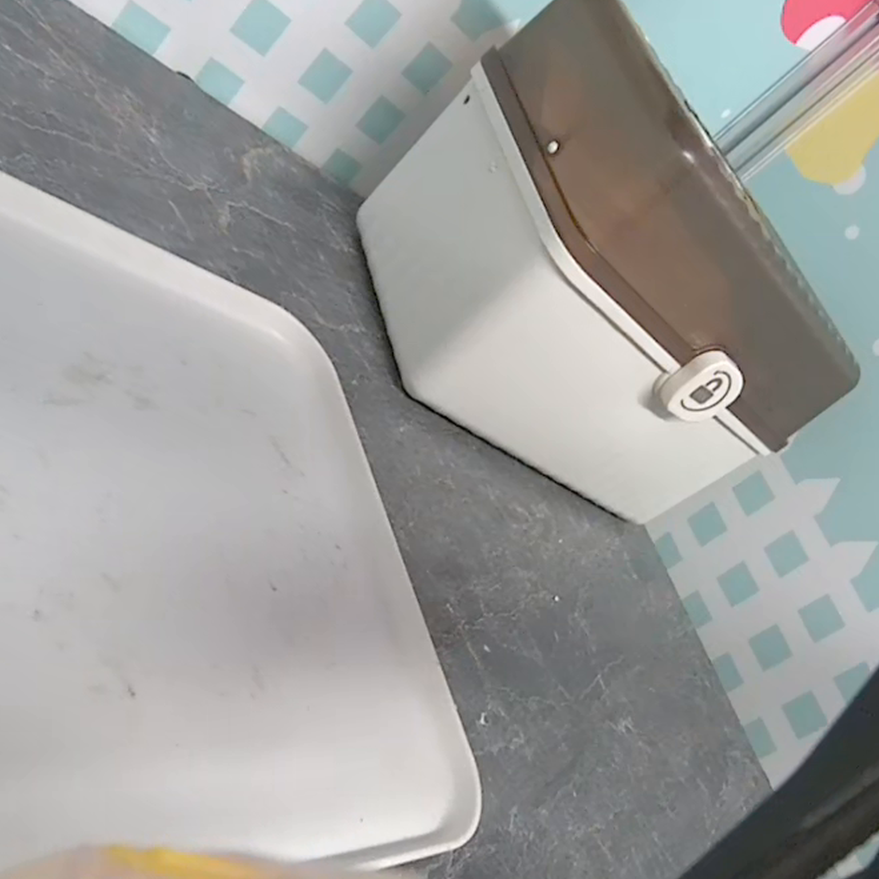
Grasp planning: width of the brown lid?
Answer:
93 mm
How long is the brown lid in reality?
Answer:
328 mm
